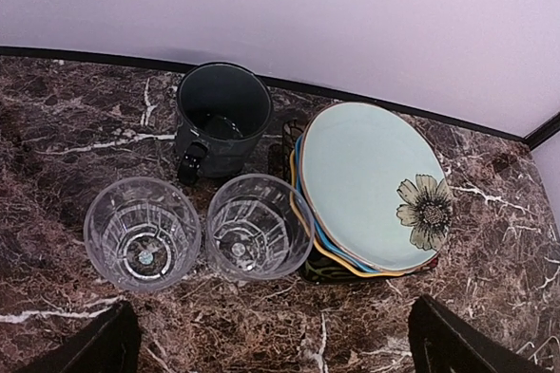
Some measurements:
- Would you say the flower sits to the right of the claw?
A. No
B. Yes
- B
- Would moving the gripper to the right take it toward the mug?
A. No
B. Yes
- A
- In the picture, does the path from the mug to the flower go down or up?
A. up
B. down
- B
